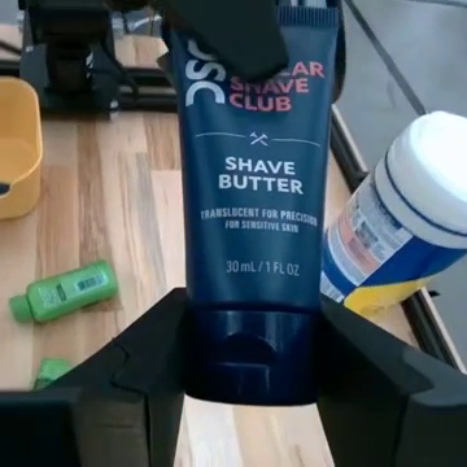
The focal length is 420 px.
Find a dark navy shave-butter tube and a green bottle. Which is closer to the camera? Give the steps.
Dark navy shave-butter tube: at (253, 125), depth: about 9.5 cm
Green bottle: at (81, 287), depth: about 40.0 cm
Comparison: 9.5 < 40.0
Answer: dark navy shave-butter tube
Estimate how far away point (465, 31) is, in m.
3.177
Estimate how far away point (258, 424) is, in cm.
39.0
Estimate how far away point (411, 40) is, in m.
2.930
